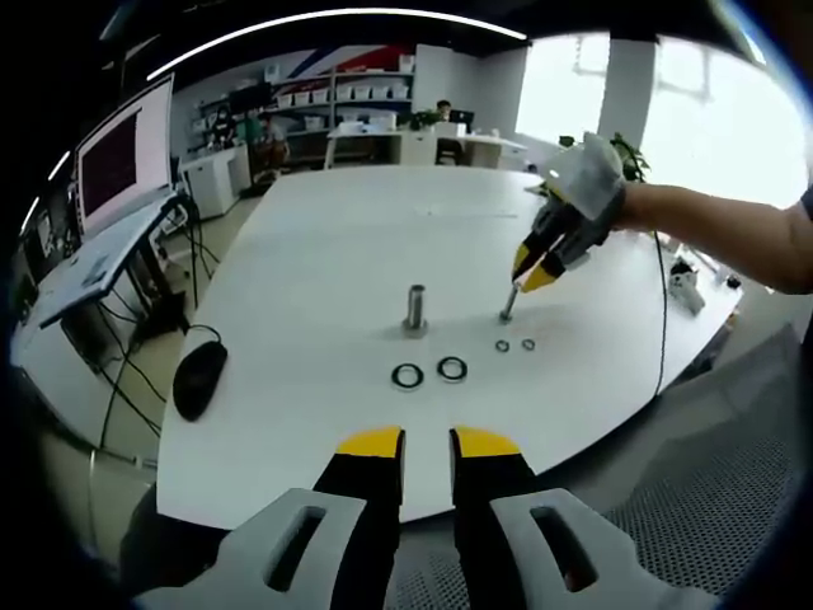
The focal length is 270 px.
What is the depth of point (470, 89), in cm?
388.0
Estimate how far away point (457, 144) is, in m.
3.46
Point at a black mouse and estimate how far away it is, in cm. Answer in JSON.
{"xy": [196, 375], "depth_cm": 22.6}
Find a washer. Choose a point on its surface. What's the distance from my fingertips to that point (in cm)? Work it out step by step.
Where the fingertips would meet: at (416, 414), depth: about 12.4 cm
Washer: at (408, 365), depth: about 30.8 cm
Ahead = object depth - fingertip depth = 30.8 - 12.4 = 18.4 cm
Right of the fingertips: about -1.3 cm
Down from the fingertips: about 1.3 cm
Straight-line distance = sqrt(ahead^2 + right^2 + down^2) = sqrt(18.4^2 + (-1.3)^2 + 1.3^2) = 18.5 cm
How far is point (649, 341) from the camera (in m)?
0.36
